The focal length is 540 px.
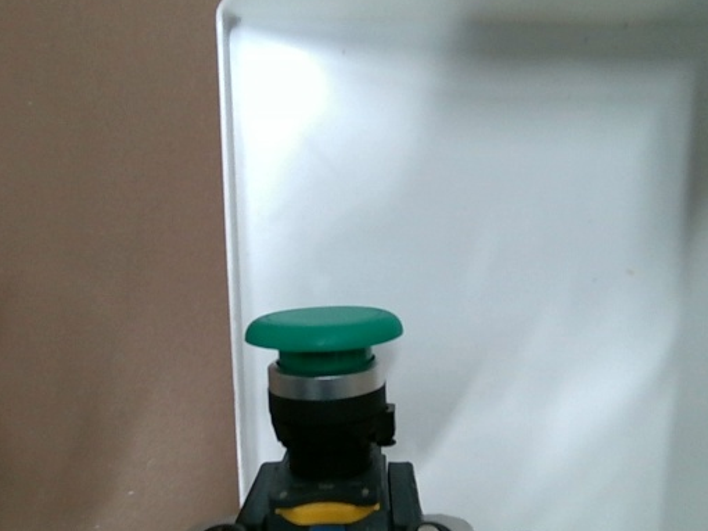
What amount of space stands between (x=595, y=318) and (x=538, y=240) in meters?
0.034

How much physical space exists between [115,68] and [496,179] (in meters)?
0.183

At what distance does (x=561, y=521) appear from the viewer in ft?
0.619

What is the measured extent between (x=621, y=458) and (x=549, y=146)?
0.114 m

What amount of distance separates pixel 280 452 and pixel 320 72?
12.7cm

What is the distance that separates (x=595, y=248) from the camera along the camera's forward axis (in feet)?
0.587

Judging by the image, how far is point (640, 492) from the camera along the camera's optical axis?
0.615 ft

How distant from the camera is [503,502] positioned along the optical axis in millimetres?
188

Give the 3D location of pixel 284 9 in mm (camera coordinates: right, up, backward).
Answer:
(-21, 78, -168)

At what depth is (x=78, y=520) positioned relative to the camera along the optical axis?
270 mm

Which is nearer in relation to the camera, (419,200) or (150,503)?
(419,200)

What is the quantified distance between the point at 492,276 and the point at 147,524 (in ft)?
0.720

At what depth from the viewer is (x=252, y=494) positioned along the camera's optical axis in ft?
0.449

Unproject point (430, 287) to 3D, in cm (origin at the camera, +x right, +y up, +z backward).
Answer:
(2.6, -0.8, -18.0)

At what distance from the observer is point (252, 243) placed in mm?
177

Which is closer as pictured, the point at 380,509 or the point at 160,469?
the point at 380,509

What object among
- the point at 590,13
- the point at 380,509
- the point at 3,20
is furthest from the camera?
the point at 3,20

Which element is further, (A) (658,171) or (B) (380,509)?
(A) (658,171)

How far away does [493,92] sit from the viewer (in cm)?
17.4

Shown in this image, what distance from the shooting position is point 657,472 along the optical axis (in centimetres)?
18.7

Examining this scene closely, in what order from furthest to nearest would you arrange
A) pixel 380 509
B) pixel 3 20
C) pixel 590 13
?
pixel 3 20 → pixel 590 13 → pixel 380 509

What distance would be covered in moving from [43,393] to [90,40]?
0.168 meters

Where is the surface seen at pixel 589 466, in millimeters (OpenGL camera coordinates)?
(85, -73, -186)
